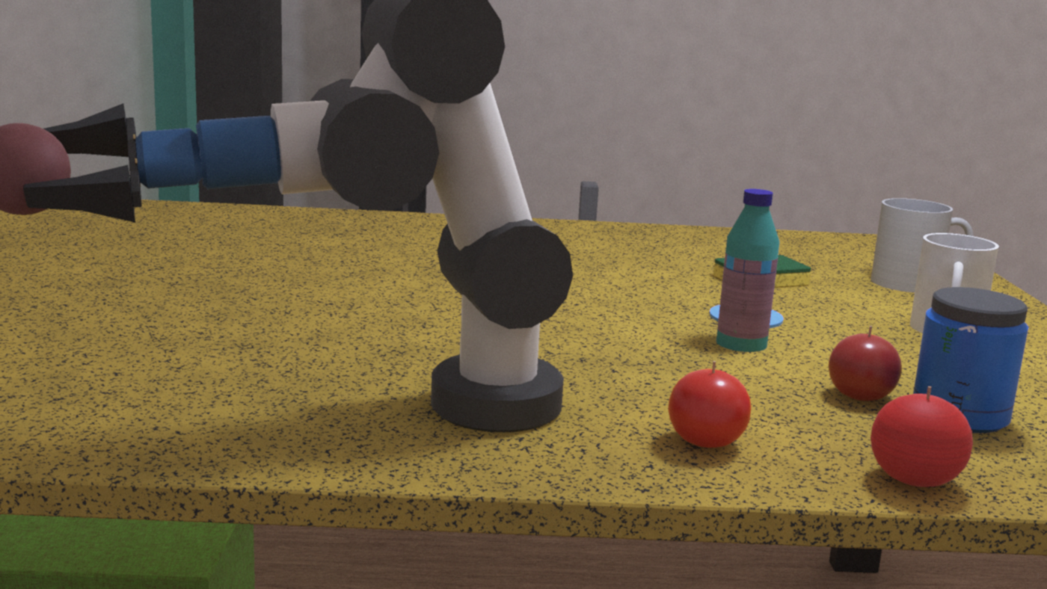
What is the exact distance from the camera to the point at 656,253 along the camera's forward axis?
160.0 centimetres

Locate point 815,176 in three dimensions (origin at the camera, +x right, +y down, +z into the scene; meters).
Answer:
(1.120, -0.455, 4.299)

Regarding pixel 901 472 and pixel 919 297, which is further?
pixel 919 297

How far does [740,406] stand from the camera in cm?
92.6

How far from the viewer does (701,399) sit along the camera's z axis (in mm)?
924

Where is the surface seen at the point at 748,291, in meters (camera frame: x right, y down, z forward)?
(0.238, -0.003, 1.183)

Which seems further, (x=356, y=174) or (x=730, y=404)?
(x=730, y=404)

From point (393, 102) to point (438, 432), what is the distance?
0.288 meters

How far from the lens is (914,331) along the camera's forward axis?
130.5 centimetres

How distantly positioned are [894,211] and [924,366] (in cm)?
47.9

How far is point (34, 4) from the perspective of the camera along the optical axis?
3.580 m

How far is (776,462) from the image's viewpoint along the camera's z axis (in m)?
0.933

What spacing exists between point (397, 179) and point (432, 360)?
312 mm

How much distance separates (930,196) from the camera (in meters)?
4.424

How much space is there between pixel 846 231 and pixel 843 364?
3.486 m

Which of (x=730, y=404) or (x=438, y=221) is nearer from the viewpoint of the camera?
(x=730, y=404)

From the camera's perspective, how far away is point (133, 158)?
0.828m
